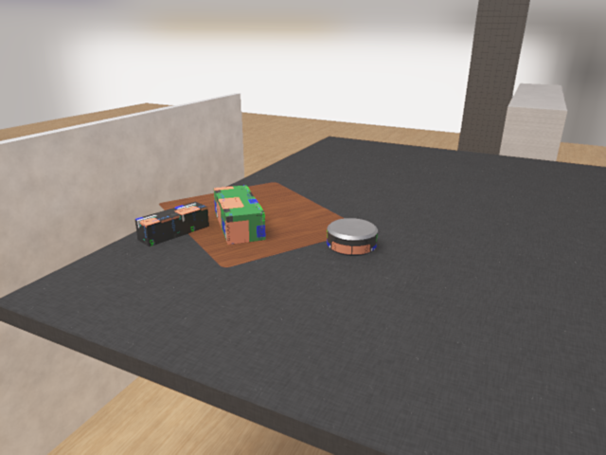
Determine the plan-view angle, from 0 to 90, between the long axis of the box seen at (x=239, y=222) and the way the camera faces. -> 18°.
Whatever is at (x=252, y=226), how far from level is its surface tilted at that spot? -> 90°.
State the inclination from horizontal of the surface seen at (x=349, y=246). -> 90°.
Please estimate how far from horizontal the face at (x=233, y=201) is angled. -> 0°.
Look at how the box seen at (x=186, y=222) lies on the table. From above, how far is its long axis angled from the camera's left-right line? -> 46°.
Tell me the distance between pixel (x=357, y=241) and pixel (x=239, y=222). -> 202 mm.
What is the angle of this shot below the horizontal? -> 23°.
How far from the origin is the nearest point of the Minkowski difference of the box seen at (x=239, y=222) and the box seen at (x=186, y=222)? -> 20 mm.
